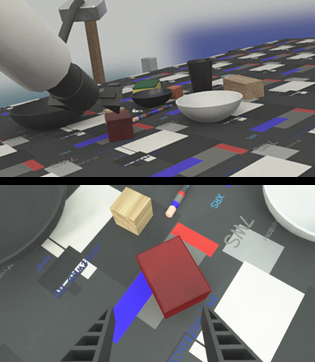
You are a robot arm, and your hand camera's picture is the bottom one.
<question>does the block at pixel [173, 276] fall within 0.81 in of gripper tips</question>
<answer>no</answer>
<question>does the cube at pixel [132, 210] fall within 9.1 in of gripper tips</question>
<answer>yes</answer>
